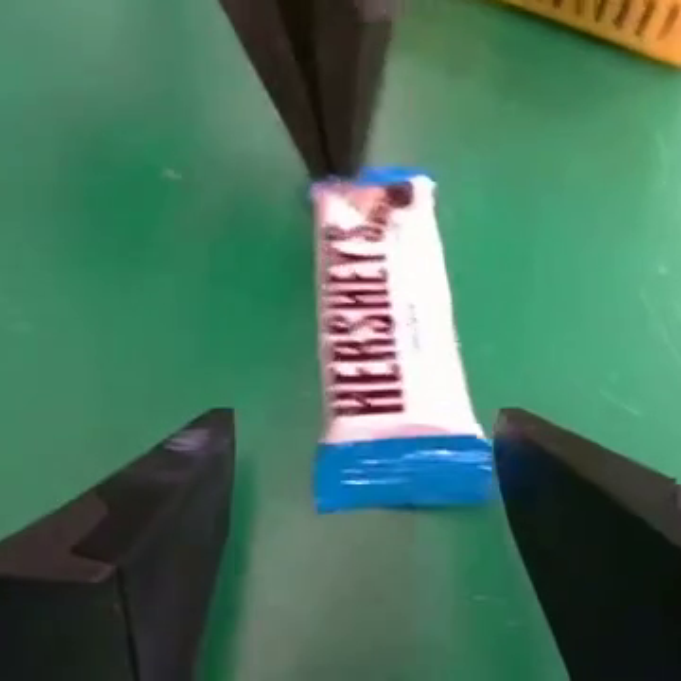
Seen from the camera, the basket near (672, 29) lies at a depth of 0.20 m.
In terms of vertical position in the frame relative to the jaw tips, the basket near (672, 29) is further up.
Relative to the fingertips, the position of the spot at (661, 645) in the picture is lower.
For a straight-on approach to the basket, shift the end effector 0.10 m right and 0.08 m up.
